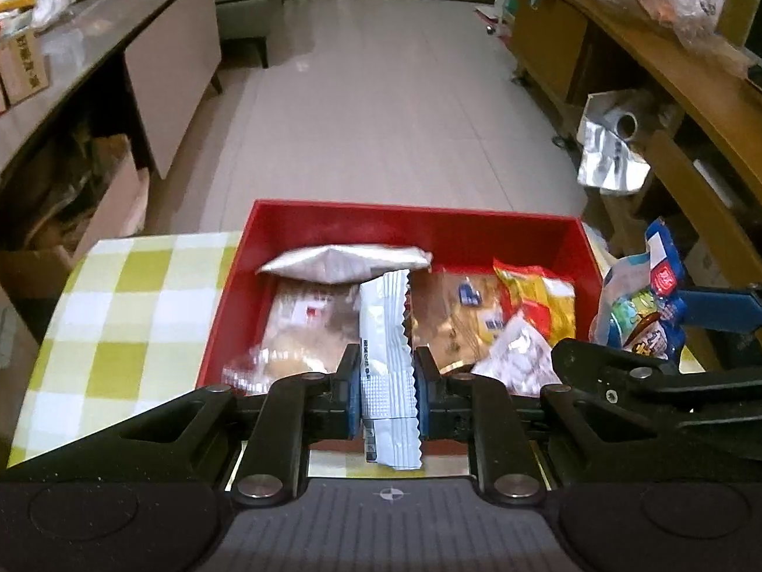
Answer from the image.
<question>If a scanner read this picture from top to bottom, which of the thin white packet at (385,358) or the silver pouch would get scanned last?</question>
<answer>the thin white packet</answer>
<question>If you index the photo as a matrix with rows counted from the top, does the thin white packet at (385,358) sit in a later row than the silver pouch?</question>
<answer>yes</answer>
<question>If the camera's view of one object were obstructed by the other after lining them up, which would be getting obstructed, the silver pouch or the thin white packet at (385,358)?</question>
<answer>the silver pouch</answer>
